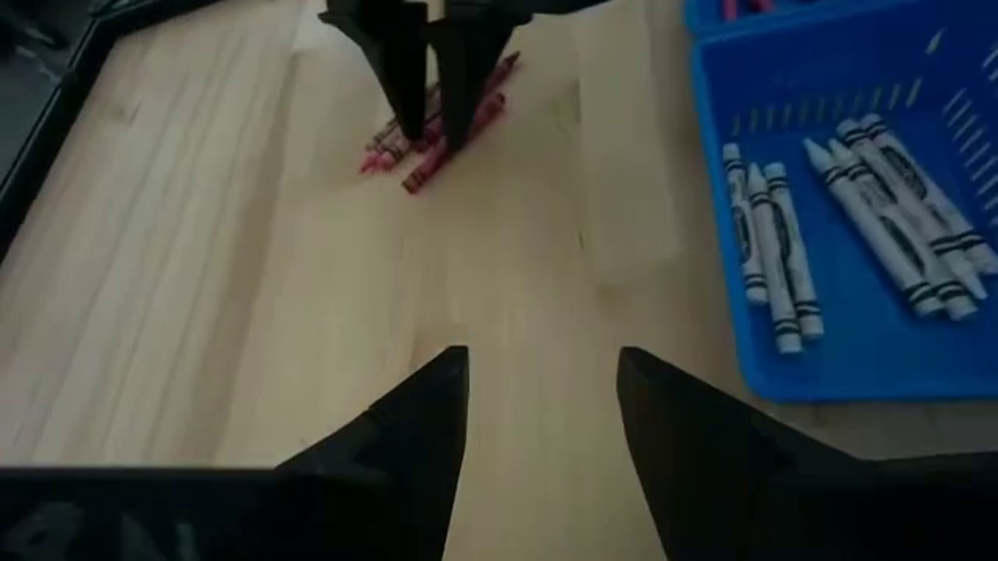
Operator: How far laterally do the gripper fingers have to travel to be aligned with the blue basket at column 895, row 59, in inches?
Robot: right by 6.0 inches
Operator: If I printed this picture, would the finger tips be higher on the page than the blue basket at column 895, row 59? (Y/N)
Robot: N
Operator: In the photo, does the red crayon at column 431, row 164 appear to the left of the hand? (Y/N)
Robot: Y
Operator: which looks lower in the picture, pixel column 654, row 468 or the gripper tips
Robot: pixel column 654, row 468
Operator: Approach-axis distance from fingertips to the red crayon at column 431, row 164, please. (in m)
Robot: 0.213 meters
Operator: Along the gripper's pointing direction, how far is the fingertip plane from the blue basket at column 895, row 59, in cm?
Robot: 12.9 centimeters
